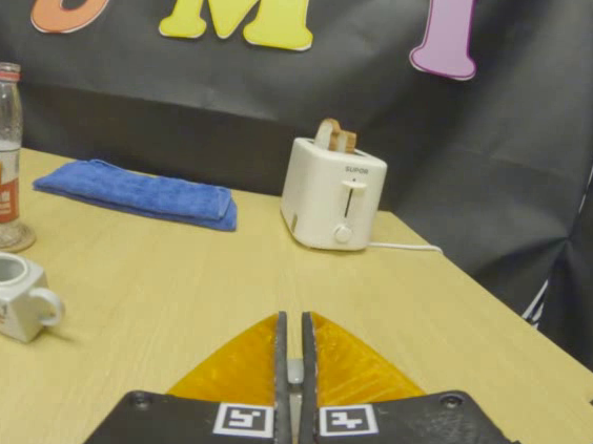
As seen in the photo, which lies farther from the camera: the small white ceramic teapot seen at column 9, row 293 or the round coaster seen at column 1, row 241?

the round coaster

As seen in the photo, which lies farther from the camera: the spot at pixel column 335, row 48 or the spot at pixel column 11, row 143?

the spot at pixel column 335, row 48

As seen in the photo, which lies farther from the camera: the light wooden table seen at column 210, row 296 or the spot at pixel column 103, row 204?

the spot at pixel column 103, row 204

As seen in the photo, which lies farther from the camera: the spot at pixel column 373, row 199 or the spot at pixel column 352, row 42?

the spot at pixel column 352, row 42

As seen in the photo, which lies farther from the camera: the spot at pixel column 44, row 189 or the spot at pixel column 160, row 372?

the spot at pixel column 44, row 189

